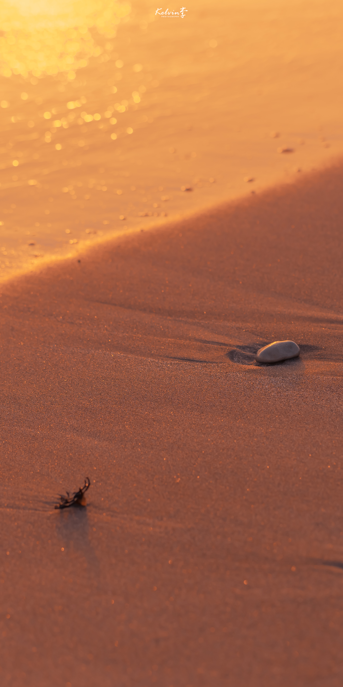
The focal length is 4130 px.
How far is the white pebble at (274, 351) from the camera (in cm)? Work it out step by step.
Opposite edges: (255, 358), (299, 347)
True span ≈ 4.4 cm
Span in the image = √((299 − 255)² + (358 − 347)²) = 45 px
Depth = focal length × true span ÷ span in the image = 4130 × 4.4 ÷ 45 = 403.8 cm
